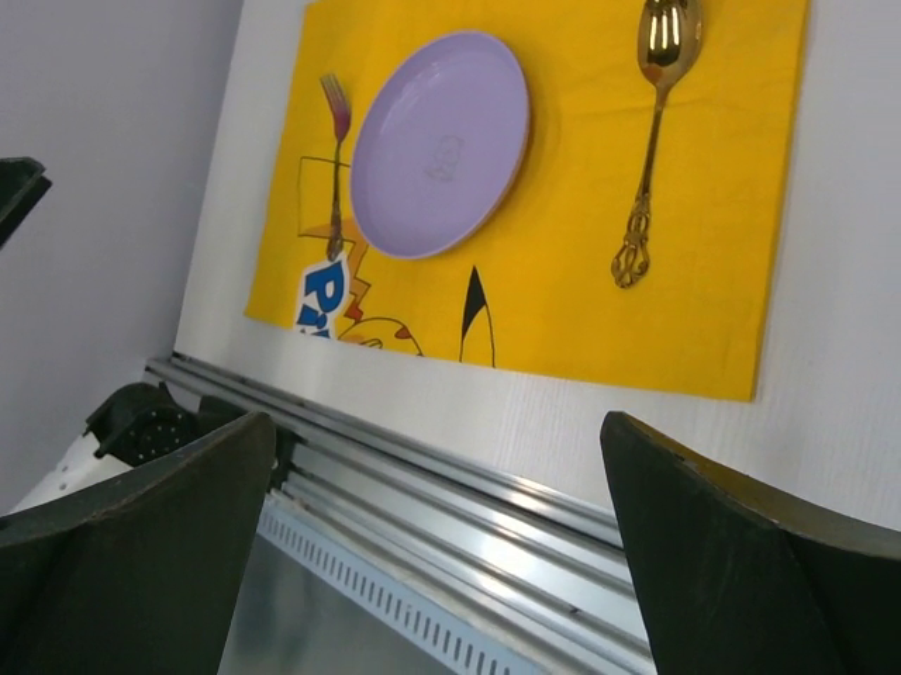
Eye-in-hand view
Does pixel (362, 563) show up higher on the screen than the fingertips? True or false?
False.

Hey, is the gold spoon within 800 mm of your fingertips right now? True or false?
True.

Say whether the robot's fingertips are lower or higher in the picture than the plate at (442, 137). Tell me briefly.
In the picture, the robot's fingertips appear lower than the plate at (442, 137).

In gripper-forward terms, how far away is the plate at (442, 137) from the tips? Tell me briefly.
Around 373 mm forward.

